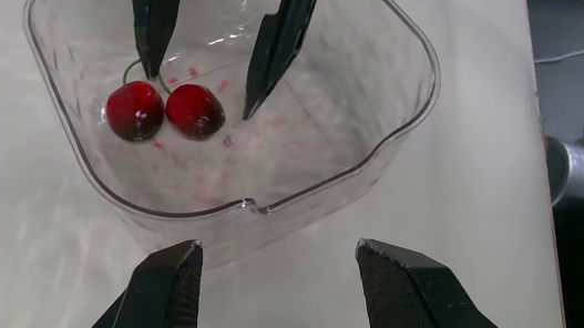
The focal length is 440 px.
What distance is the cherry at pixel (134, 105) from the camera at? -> about 9.5 in
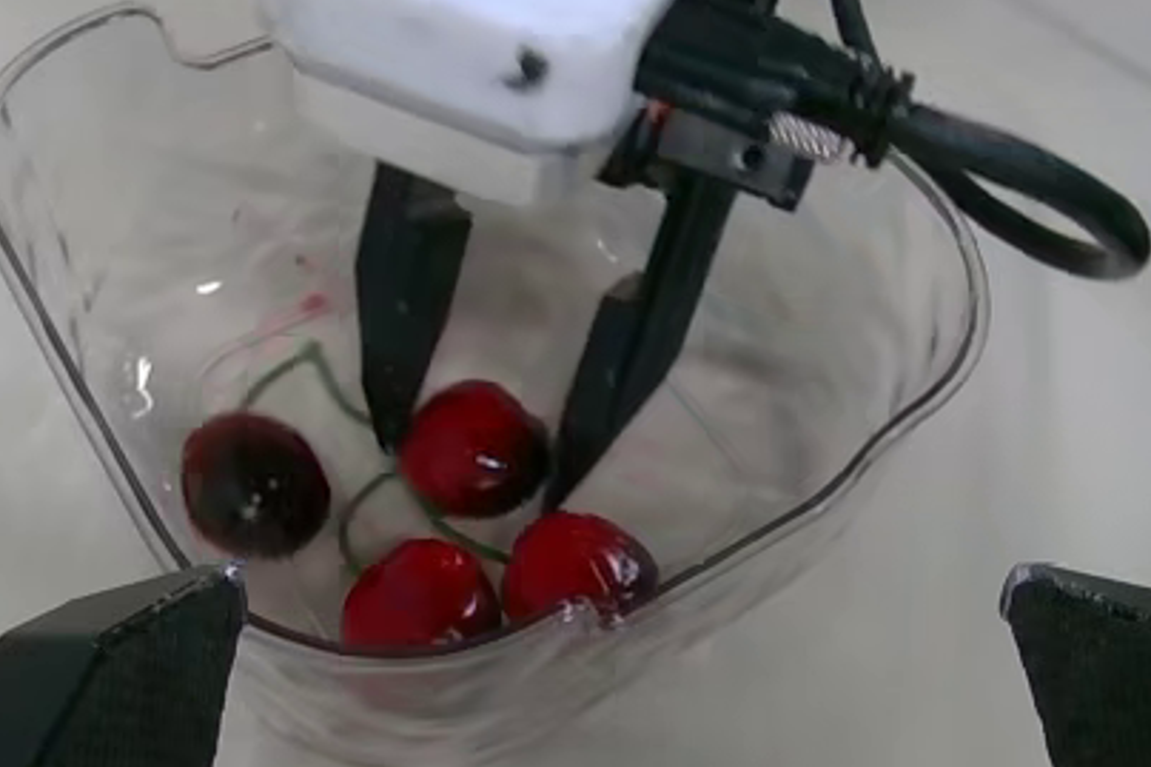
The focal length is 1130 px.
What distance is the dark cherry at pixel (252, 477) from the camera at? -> about 8.7 in
